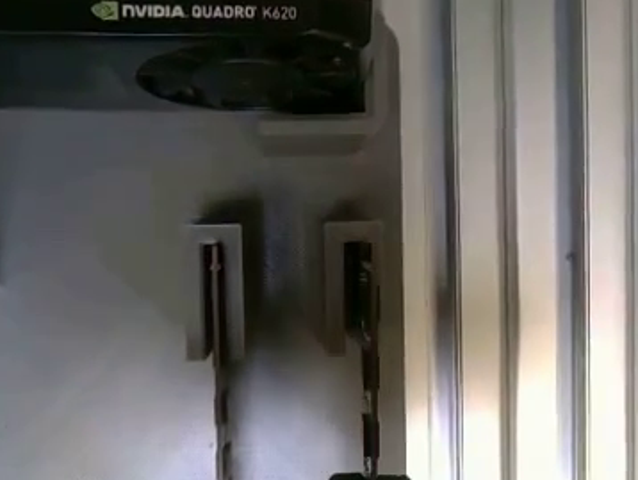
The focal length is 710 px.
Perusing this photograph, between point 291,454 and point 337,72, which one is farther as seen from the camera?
point 291,454

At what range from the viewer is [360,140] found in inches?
8.06

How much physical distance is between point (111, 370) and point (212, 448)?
3.7 cm

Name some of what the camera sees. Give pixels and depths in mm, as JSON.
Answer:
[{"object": "ram", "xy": [369, 380], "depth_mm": 201}, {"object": "graphics card", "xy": [127, 41], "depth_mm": 131}, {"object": "grey holder", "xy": [195, 322], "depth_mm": 186}]

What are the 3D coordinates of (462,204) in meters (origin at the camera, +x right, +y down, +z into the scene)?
(0.042, -0.010, 0.208)

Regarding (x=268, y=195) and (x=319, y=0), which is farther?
(x=268, y=195)

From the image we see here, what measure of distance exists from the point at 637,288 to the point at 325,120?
10.7 centimetres

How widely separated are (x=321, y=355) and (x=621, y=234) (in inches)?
3.82

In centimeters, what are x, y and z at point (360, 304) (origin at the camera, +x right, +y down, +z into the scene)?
(1.2, 1.8, 20.0)

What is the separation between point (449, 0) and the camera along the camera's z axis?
0.681 feet

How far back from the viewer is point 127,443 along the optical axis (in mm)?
200

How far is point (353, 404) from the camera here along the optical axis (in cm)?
20.4

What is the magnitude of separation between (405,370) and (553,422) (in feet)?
0.16

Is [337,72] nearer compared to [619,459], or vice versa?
[337,72]

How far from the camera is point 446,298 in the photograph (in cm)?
20.8

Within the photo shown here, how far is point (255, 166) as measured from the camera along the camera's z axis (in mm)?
202

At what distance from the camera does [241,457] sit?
20.3 centimetres

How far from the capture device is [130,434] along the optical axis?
200 mm
